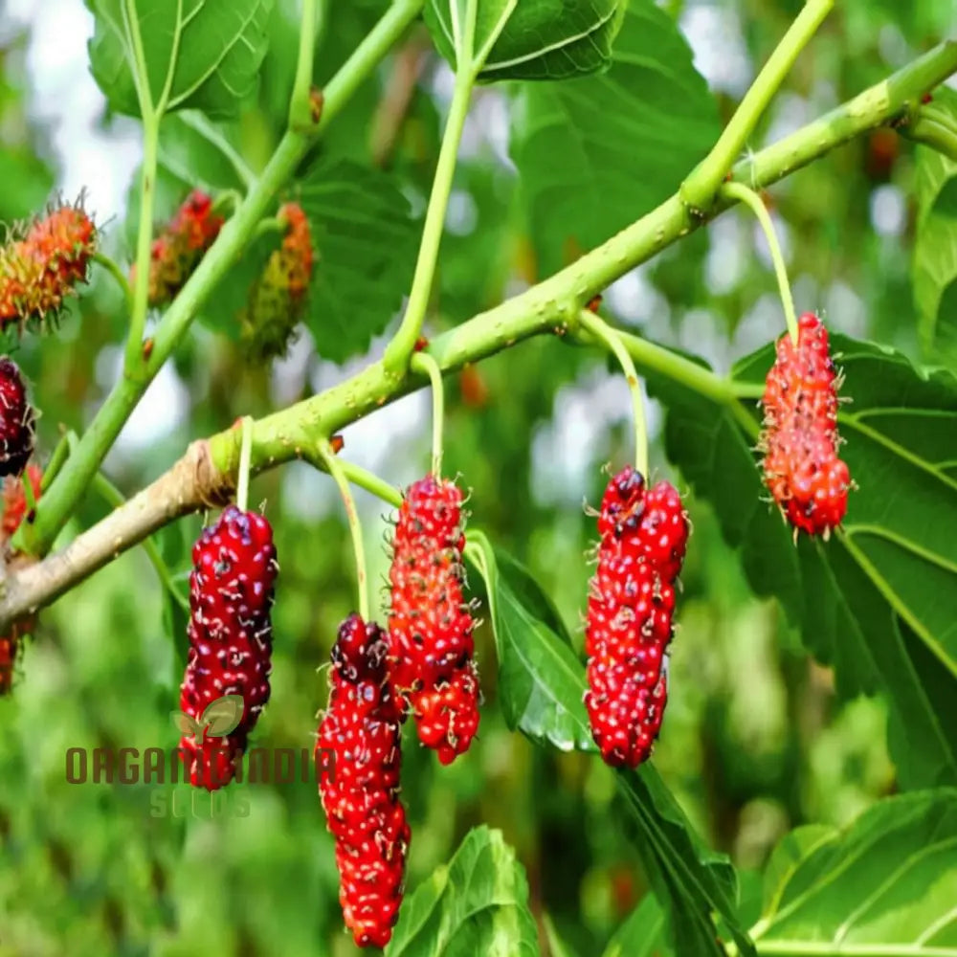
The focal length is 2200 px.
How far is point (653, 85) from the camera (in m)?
0.361
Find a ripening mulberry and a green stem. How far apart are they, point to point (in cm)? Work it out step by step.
Ripening mulberry: at (365, 783), depth ≈ 23.9 cm
Green stem: at (433, 215), depth ≈ 25.0 cm
Gap in the image plane ≈ 6.3 cm
Depth gap = 25.0 − 23.9 = 1.1 cm
Straight-line distance = √(gap in the image plane² + depth gap²) = √(6.3² + 1.1²) = 6.4 cm
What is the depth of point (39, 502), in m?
0.276
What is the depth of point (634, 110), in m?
0.368
